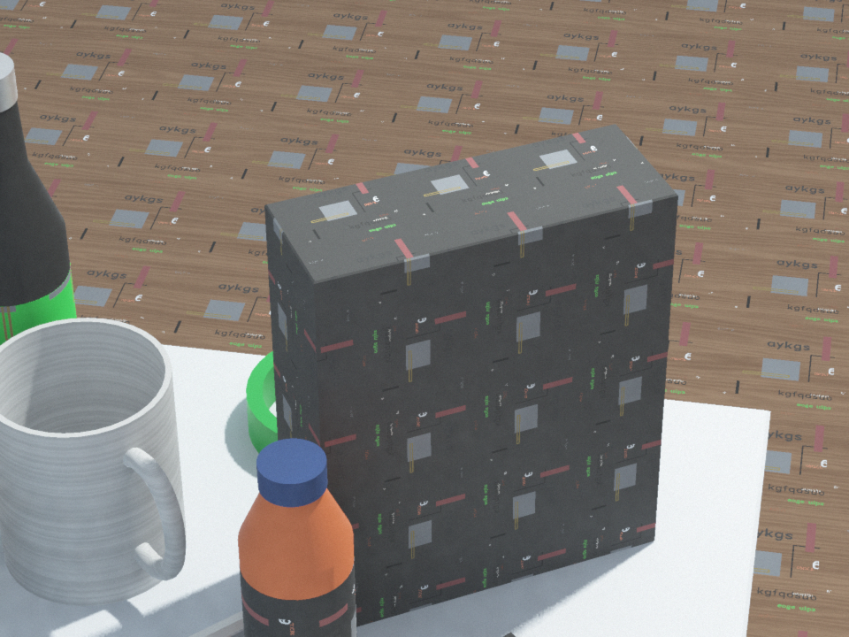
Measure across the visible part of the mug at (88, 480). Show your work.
Actual size ≈ 13.8 cm
Edge pixels: (74, 319), (99, 604)
Size in the image = √((99 - 74)² + (604 - 319)²) = 286 px
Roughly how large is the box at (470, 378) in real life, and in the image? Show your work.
Actual size ≈ 18.7 cm
Edge pixels: (277, 423), (668, 333)
Size in the image = √((668 - 277)² + (423 - 333)²) = 401 px
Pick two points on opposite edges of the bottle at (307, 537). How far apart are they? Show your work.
Actual size ≈ 4.9 cm
Edge pixels: (238, 540), (352, 536)
Size in the image = √((352 - 238)² + (540 - 536)²) = 114 px
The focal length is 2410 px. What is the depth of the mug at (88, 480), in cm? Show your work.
Depth = focal length · actual size / size in the image = 2410 · 13.8 / 286 = 116.3 cm
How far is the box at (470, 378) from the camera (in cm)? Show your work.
Depth = focal length · actual size / size in the image = 2410 · 18.7 / 401 = 112.4 cm
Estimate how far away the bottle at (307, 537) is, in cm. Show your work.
Depth = focal length · actual size / size in the image = 2410 · 4.9 / 114 = 103.6 cm
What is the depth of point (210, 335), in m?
2.72
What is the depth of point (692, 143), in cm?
302.4
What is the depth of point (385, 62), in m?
3.19
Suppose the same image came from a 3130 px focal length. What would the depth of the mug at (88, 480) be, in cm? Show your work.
Depth = focal length · actual size / size in the image = 3130 · 13.8 / 286 = 151.0 cm
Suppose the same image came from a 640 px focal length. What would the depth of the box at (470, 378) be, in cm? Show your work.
Depth = focal length · actual size / size in the image = 640 · 18.7 / 401 = 29.8 cm
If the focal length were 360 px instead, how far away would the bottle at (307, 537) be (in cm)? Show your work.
Depth = focal length · actual size / size in the image = 360 · 4.9 / 114 = 15.5 cm
